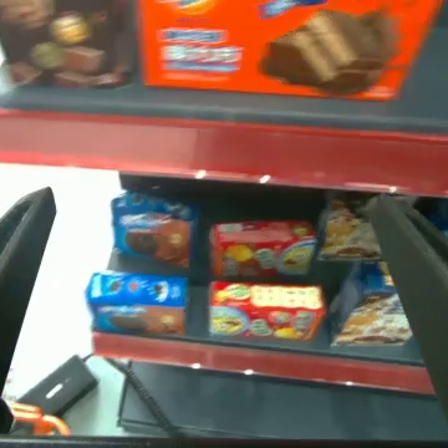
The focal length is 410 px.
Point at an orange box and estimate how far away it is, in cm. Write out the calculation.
Pixel: (286, 47)
Edges: (143, 50), (418, 50)
Apparent size = 418 − 143 = 275 px
Real size ≈ 17.3 cm
Distance from the camera = focal length × real size / apparent size = 410 × 17.3 / 275 = 25.8 cm
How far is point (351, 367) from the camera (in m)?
0.59
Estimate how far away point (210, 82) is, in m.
0.29
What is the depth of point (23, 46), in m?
0.27
